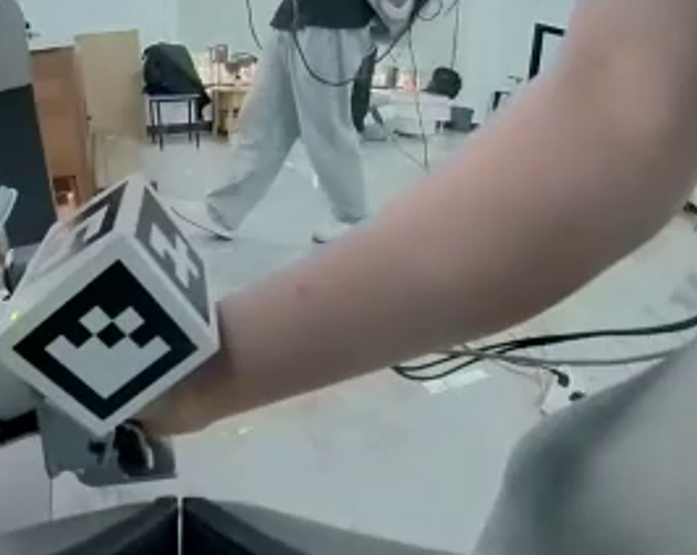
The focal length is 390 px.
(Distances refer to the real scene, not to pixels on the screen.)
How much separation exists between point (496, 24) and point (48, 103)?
17.284 ft

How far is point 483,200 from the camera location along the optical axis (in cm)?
17.8

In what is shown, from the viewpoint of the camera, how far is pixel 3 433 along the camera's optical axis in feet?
0.391

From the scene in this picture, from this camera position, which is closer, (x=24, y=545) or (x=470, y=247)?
(x=24, y=545)

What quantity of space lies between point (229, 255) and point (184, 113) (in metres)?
2.316

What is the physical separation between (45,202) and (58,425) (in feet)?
1.225

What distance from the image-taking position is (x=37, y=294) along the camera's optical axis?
0.097 meters

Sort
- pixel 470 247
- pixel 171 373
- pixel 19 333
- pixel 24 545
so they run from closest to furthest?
pixel 24 545 < pixel 19 333 < pixel 171 373 < pixel 470 247

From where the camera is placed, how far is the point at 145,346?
12.2cm

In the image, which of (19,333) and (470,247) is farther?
(470,247)

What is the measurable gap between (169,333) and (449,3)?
524.0 cm

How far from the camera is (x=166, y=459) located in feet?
0.639

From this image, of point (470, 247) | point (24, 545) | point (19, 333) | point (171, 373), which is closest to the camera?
point (24, 545)

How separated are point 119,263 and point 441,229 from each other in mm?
134

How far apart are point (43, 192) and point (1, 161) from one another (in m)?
0.063

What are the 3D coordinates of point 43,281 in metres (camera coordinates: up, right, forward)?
(0.000, -0.097, 0.102)

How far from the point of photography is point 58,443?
0.124 m

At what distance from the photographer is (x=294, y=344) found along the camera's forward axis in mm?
191

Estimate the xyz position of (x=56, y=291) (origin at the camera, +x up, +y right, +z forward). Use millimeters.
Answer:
(-4, -86, 96)

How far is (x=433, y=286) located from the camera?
0.610ft

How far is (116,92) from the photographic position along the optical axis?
272.8 centimetres

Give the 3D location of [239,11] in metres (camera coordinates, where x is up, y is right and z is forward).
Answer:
(2.392, -0.768, 3.140)

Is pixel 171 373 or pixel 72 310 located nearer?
pixel 72 310
